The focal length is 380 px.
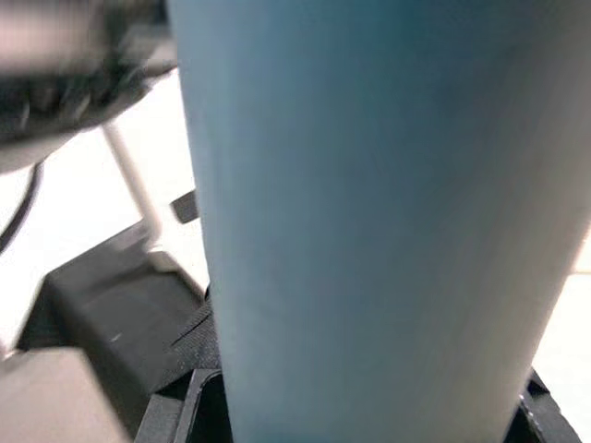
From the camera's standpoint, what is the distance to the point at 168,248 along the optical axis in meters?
0.460

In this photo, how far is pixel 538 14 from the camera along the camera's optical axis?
3.4 cm

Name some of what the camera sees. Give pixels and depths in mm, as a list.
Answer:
- leg (369, 212): 43 mm

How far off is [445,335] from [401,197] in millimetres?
21

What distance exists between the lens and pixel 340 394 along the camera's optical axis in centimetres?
5.6

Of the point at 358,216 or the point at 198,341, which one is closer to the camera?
the point at 358,216

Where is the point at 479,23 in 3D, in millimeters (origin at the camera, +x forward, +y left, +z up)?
(34, -17, 18)

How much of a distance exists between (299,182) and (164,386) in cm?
4.6

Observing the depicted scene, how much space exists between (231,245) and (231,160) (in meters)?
0.013

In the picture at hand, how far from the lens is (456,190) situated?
4.1 centimetres

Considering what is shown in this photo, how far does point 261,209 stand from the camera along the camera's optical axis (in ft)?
0.154

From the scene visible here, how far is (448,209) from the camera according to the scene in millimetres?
42

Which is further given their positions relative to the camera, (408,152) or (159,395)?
(159,395)

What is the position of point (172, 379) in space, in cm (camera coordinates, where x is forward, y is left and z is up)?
(6.5, 2.1, -2.8)

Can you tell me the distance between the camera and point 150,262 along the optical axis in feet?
1.725

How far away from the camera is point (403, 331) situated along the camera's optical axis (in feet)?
0.161
